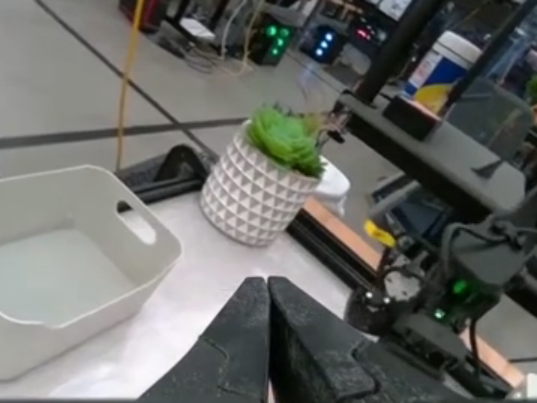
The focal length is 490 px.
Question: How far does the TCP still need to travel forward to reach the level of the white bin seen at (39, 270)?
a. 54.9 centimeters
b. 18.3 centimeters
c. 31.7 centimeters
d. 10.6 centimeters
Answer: c

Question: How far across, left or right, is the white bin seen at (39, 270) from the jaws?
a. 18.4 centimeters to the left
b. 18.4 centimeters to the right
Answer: a

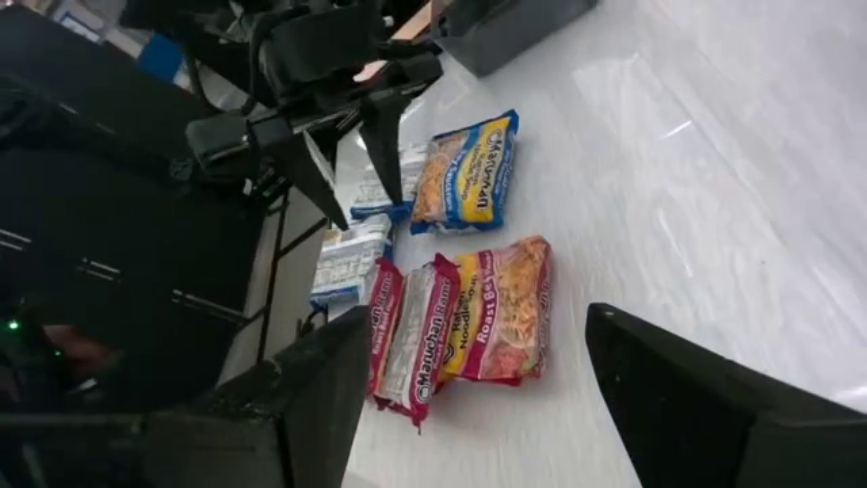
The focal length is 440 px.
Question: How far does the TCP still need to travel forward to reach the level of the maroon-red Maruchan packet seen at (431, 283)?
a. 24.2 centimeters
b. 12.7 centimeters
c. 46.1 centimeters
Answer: a

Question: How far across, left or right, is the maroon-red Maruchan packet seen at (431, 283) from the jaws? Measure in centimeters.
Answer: 1.4 centimeters to the left

